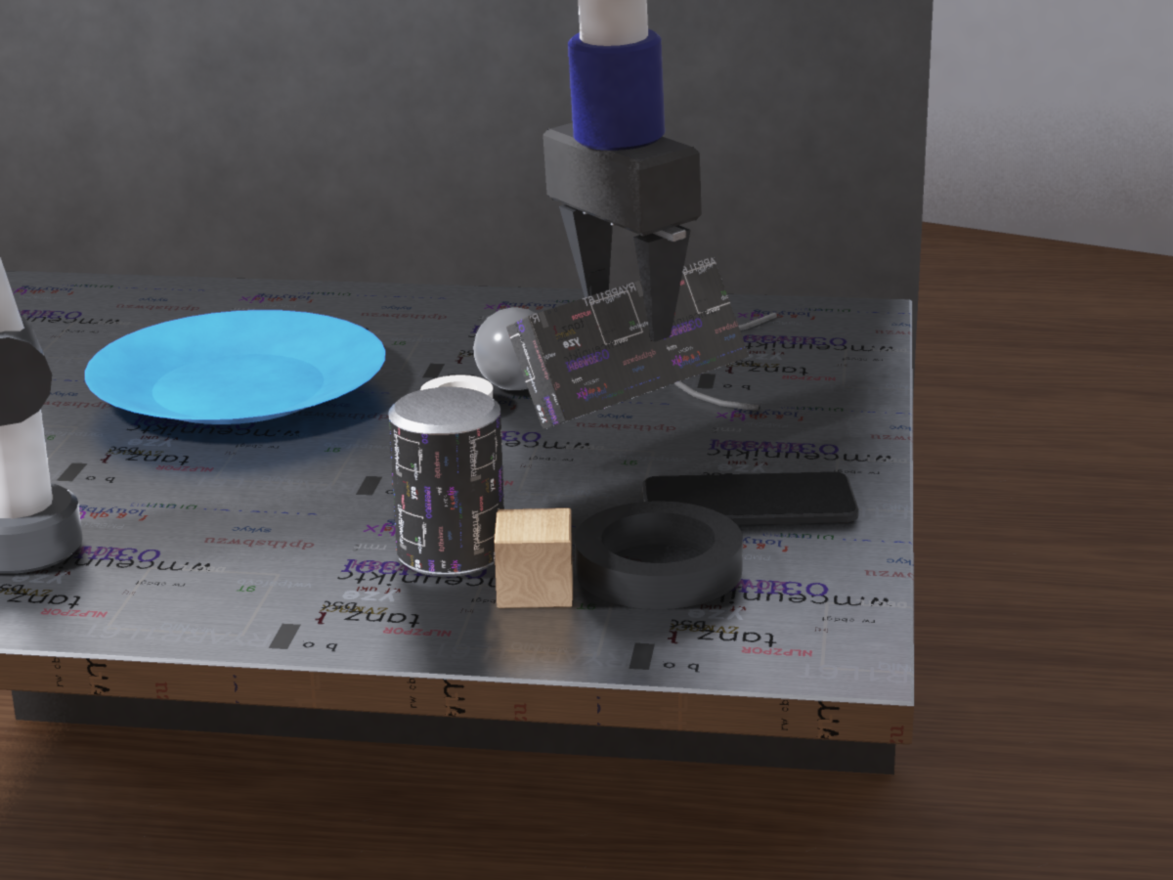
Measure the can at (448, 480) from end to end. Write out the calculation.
True span ≈ 12.5 cm
Opposite edges: (443, 388), (454, 575)
Apparent span = sqrt((454 - 443)^2 + (575 - 388)^2) = 187 px
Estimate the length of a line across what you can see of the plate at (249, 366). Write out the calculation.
True span ≈ 23.9 cm
Opposite edges: (85, 381), (384, 354)
Apparent span = sqrt((384 - 85)^2 + (381 - 354)^2) = 300 px
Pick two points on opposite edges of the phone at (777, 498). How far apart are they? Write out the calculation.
True span ≈ 13.2 cm
Opposite edges: (668, 501), (855, 497)
Apparent span = sqrt((855 - 668)^2 + (501 - 497)^2) = 187 px
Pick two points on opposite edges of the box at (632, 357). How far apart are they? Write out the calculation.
True span ≈ 8.0 cm
Opposite edges: (609, 291), (646, 393)
Apparent span = sqrt((646 - 609)^2 + (393 - 291)^2) = 109 px
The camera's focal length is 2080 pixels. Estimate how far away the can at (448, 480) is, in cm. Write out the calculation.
Depth = focal length * true span / apparent span = 2080 * 12.5 / 187 = 139.0 cm
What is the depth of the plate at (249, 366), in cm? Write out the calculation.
Depth = focal length * true span / apparent span = 2080 * 23.9 / 300 = 165.7 cm
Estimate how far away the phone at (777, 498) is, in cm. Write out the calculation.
Depth = focal length * true span / apparent span = 2080 * 13.2 / 187 = 146.8 cm
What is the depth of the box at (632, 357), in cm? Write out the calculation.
Depth = focal length * true span / apparent span = 2080 * 8.0 / 109 = 152.7 cm
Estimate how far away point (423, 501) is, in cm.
136.1
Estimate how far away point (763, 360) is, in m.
1.736
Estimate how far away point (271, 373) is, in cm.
171.7
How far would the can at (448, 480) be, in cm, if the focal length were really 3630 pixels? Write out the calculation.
Depth = focal length * true span / apparent span = 3630 * 12.5 / 187 = 242.6 cm
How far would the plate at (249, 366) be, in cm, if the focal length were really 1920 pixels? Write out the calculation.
Depth = focal length * true span / apparent span = 1920 * 23.9 / 300 = 153.0 cm
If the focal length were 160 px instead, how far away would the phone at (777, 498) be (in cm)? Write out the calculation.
Depth = focal length * true span / apparent span = 160 * 13.2 / 187 = 11.3 cm
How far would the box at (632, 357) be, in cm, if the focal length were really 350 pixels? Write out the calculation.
Depth = focal length * true span / apparent span = 350 * 8.0 / 109 = 25.7 cm
